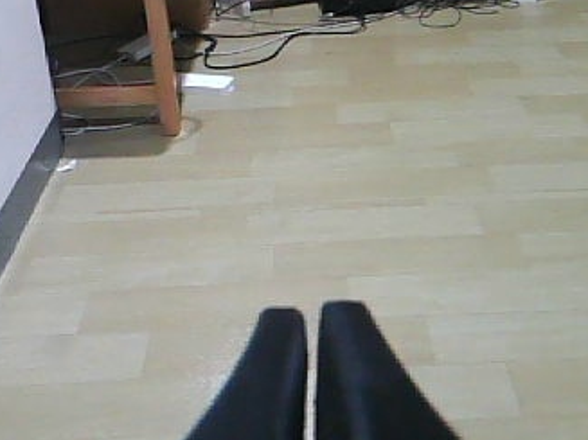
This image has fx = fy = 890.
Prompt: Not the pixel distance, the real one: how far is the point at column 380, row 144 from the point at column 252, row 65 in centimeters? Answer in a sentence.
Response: The distance of the point at column 380, row 144 from the point at column 252, row 65 is about 63 cm.

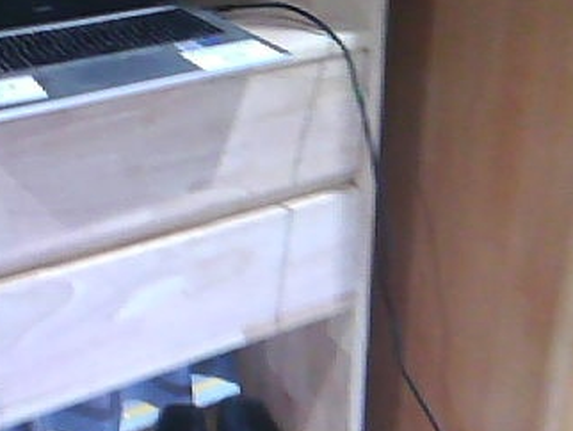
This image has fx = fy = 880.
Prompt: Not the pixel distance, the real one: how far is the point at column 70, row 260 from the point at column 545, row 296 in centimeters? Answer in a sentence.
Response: The distance of the point at column 70, row 260 from the point at column 545, row 296 is about 51 cm.

